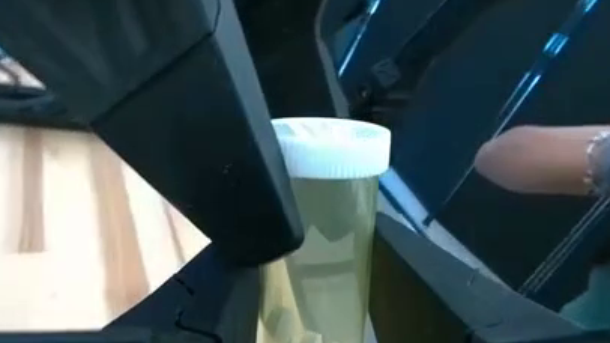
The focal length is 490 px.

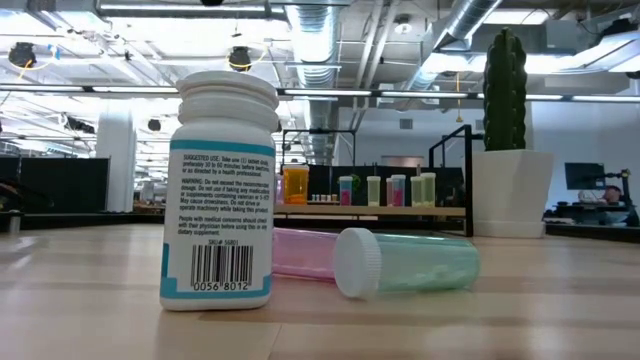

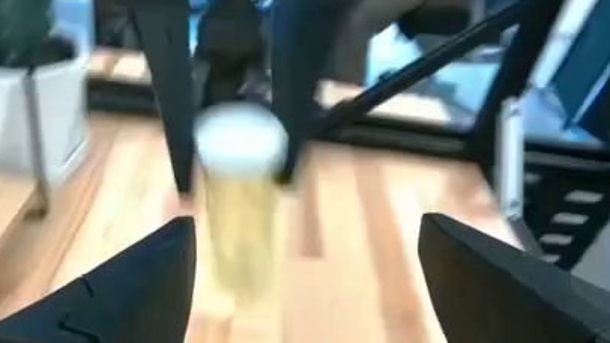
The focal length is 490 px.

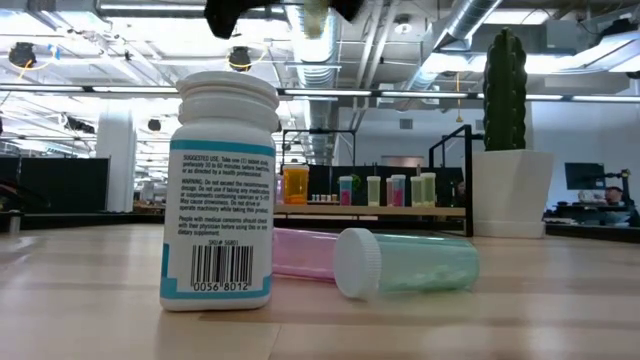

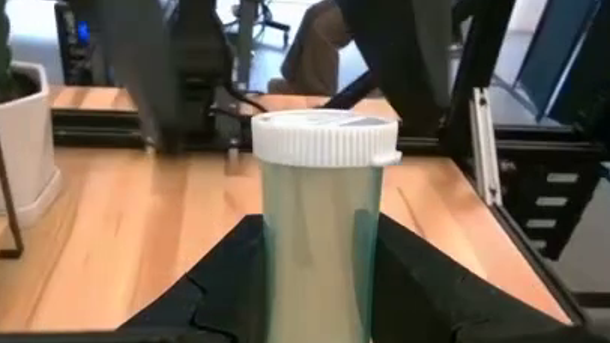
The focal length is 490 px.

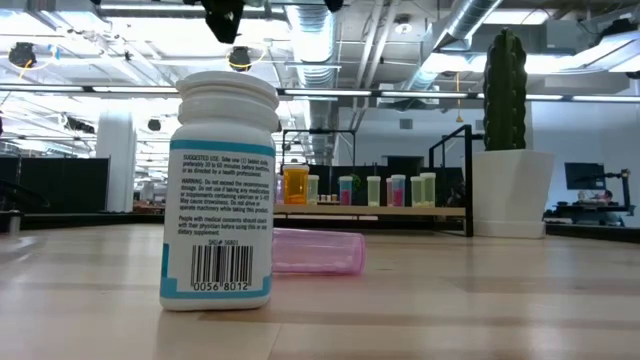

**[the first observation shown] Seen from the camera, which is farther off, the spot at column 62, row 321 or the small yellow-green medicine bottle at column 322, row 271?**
the spot at column 62, row 321

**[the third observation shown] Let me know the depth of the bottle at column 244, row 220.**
~14 centimeters

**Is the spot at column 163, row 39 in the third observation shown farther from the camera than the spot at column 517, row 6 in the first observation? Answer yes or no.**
no

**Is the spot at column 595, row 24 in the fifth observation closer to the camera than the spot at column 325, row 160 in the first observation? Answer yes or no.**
no

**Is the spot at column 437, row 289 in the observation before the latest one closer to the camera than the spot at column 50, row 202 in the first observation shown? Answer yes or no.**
yes

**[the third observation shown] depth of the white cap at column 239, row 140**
~13 centimeters

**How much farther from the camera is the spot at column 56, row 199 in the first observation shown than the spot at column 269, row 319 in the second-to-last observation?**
39 centimeters

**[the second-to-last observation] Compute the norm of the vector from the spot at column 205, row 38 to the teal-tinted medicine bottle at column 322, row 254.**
~51 centimeters

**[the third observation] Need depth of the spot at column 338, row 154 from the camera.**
~66 centimeters

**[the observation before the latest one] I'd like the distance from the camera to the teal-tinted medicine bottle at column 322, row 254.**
~9 centimeters

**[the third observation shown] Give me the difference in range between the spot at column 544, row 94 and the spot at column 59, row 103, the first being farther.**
~278 centimeters

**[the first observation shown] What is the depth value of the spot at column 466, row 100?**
~248 centimeters

